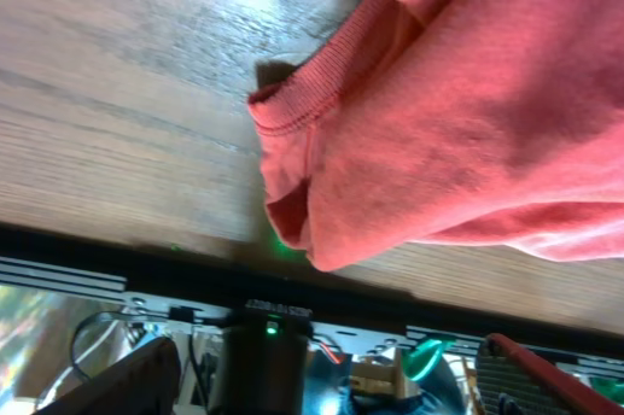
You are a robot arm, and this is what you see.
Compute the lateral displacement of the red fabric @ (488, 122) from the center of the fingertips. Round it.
Right: 4 cm
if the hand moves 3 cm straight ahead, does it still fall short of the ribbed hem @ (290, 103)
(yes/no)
Yes
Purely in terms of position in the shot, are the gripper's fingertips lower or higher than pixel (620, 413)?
Higher
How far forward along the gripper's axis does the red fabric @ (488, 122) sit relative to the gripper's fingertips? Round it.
3 cm
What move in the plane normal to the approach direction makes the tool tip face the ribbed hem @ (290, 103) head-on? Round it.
Left: 1 cm, then up: 5 cm
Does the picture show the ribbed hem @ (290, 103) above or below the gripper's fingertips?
Above
